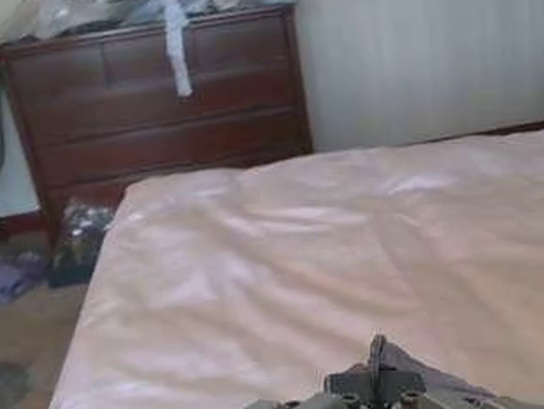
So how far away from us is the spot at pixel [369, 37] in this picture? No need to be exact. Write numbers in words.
Three hundred thirty-six centimetres
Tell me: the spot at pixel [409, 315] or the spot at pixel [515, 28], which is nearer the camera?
The spot at pixel [409, 315]
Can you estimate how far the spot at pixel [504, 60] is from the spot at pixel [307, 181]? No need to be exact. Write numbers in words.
Two hundred forty-seven centimetres
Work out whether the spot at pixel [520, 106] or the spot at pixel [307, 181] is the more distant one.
The spot at pixel [520, 106]
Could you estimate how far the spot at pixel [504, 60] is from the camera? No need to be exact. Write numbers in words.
Three hundred forty-five centimetres
